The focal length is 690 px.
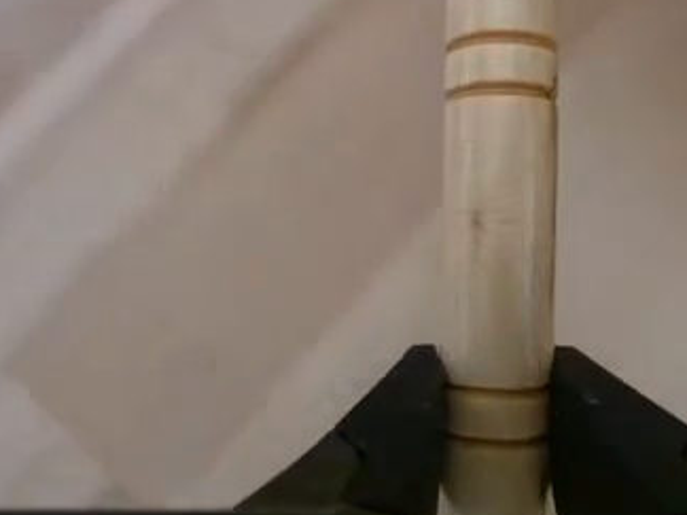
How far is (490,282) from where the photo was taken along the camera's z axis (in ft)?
0.302

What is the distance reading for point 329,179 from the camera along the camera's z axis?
15.1 centimetres

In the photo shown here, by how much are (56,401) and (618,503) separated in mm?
120

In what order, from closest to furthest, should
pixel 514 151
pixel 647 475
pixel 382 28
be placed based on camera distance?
pixel 647 475, pixel 514 151, pixel 382 28

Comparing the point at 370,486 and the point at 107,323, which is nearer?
the point at 370,486

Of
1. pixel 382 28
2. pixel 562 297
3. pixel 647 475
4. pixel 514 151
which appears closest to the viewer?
pixel 647 475

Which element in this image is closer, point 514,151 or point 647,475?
point 647,475

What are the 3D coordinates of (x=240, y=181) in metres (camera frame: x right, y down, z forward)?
(-0.022, -0.017, 0.155)

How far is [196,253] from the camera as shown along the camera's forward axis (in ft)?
0.500

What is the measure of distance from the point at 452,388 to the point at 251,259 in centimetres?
6.8

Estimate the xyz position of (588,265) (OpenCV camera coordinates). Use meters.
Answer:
(0.051, 0.002, 0.137)

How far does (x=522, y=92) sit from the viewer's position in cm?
9.5

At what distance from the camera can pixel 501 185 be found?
0.093 metres

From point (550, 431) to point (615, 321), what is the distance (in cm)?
5.2

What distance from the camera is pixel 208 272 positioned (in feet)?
0.495

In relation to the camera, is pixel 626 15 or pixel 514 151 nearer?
pixel 514 151

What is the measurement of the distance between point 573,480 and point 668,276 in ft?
0.228

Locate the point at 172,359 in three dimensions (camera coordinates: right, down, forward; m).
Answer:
(-0.035, 0.021, 0.147)

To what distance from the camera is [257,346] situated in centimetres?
14.5

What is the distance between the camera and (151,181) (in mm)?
158

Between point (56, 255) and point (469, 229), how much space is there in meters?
0.102

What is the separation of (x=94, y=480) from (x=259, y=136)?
0.260ft

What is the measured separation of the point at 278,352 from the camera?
5.66 inches
